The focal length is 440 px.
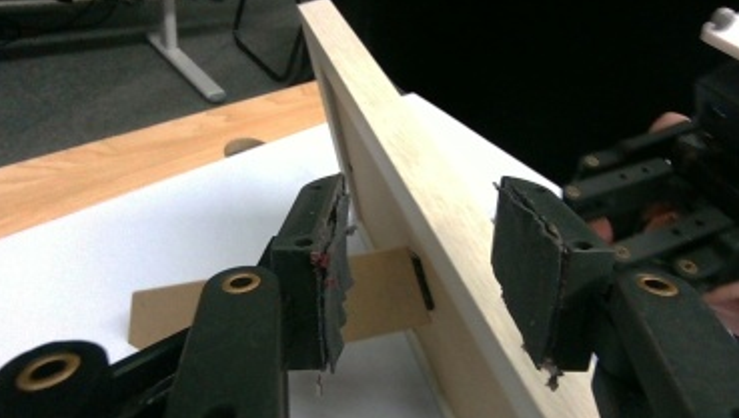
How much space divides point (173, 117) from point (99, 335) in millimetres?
1306

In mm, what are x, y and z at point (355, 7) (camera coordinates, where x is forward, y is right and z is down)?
(1455, -46, -686)

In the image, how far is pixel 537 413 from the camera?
9.7cm

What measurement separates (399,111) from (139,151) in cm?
34.4

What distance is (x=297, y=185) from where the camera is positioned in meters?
0.414

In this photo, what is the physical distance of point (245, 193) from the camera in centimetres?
39.1

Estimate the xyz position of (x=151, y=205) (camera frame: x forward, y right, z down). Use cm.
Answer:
(35.8, -17.7, -0.3)

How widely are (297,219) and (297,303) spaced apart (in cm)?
1.8

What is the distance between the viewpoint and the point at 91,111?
4.491 ft

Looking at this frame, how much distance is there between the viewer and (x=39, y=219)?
13.71 inches

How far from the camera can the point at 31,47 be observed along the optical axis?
5.017ft

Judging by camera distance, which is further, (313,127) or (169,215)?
(313,127)

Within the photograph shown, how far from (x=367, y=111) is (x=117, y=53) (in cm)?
180.7

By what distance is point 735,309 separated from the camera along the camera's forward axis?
22.8 centimetres

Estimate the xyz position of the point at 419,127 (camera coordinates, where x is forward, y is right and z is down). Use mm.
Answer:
(171, 20, -33)

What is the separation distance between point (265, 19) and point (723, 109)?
221.6 cm

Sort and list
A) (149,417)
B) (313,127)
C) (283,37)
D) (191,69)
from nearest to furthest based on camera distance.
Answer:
(149,417) → (313,127) → (191,69) → (283,37)

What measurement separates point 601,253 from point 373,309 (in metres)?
0.153

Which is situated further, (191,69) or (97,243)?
(191,69)

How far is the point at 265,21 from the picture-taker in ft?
6.818

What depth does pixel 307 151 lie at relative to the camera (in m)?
0.455

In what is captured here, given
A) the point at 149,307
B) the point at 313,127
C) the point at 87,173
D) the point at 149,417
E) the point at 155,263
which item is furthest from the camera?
the point at 313,127
